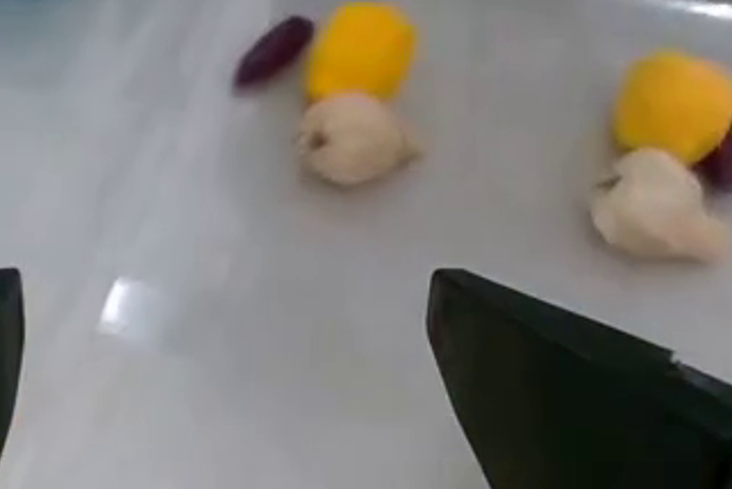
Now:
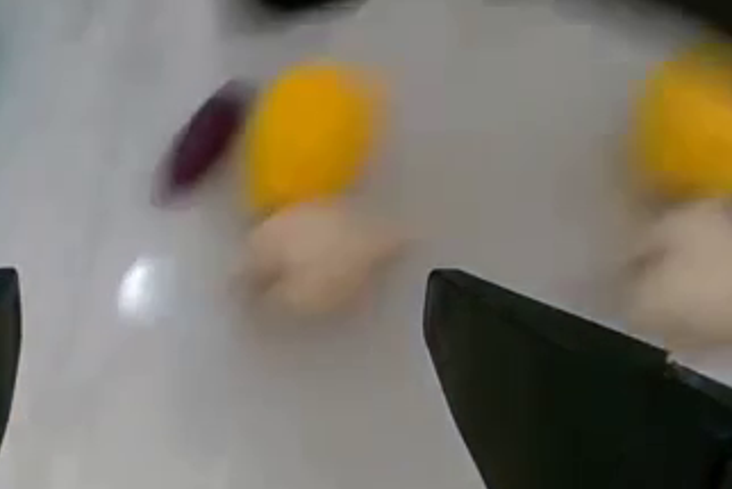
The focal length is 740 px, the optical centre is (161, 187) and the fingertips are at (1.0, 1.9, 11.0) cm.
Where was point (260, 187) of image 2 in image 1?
[318, 83]
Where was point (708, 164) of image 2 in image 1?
[670, 131]
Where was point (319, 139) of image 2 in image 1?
[371, 54]
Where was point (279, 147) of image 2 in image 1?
[337, 55]
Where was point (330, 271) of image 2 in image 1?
[367, 147]
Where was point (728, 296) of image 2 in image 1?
[669, 219]
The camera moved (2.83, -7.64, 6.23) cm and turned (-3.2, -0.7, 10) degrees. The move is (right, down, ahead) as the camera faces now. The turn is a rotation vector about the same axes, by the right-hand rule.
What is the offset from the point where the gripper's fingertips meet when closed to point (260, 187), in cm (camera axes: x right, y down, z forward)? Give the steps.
Match in image 1: (318, 83)
Lens distortion: small
Without the rotation = (318, 83) rotated by (3.2, 0.7, -10) degrees = (305, 13)
Parallax in y = 13 - 187 = -174 px
Pixels from centre = 13 - 187 = -174 px
Depth = (focal length * move down - pixels from centre * move ahead) / parallax = (740 * (-7.64) - (-174) * 6.23) / (-174) = (-5653.6 - (-1084.02)) / (-174) = -4569.58 / (-174) = 26.3 cm
Right of the camera = (x - centre x) * depth / focal length = (260 - 161) * 26.3 / 740 = 3.5 cm
Down from the camera = (y - centre y) * depth / focal length = (187 - 187) * 26.3 / 740 = 0.0 cm
From the fingertips = (right, down, depth) - fingertips = (3.5, 0.0, 26.3) - (1.0, 1.9, 11.0) = (2.5, -1.9, 15.3) cm
Would the fingertips close on that exact spot? no
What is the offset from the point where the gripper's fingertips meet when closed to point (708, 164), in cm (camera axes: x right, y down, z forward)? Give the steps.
Match in image 1: (670, 131)
Lens distortion: small
Without the rotation = (670, 131) rotated by (3.2, 0.7, -10) degrees = (667, -1)
Parallax in y = -1 - 164 = -165 px
Pixels from centre = -1 - 187 = -188 px
Depth = (focal length * move down - pixels from centre * move ahead) / parallax = (740 * (-7.64) - (-188) * 6.23) / (-165) = (-5653.6 - (-1171.24)) / (-165) = -4482.36 / (-165) = 27.2 cm
Right of the camera ~ 20.4 cm
Down from the camera ~ -0.8 cm
From the fingertips = (right, down, depth) - fingertips = (20.4, -0.8, 27.2) - (1.0, 1.9, 11.0) = (19.4, -2.7, 16.2) cm
Would the fingertips close on that exact spot? no
